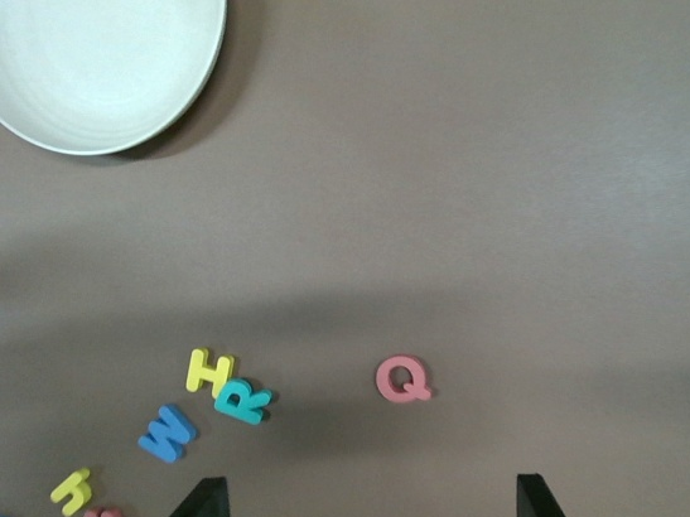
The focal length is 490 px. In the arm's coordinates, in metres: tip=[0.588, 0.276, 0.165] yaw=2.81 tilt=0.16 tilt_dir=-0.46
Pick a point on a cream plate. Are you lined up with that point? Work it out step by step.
Cream plate: at (99, 75)
Spot straight below the gripper: (427, 370)
Error right in the image: about -0.228 m
Error up in the image: about 0.204 m
Image right, in the arm's axes = (cos(yaw), sin(yaw)) = (cos(2.81), sin(2.81)) = (-0.946, 0.326)
Image up, in the arm's axes = (-sin(yaw), cos(yaw)) = (-0.326, -0.946)
Move = error right * image right + error up * image up = -0.228 * (-0.946, 0.326) + 0.204 * (-0.326, -0.946) = (0.149, -0.267) m
Target = tip + move = (0.588, 0.276) + (0.149, -0.267) = (0.737, 0.009) m
Distance to move = sqrt(0.149^2 + (-0.267)^2) = 0.306 m
Lined up (within 0.02 m)? 0.306 >= 0.02, so no
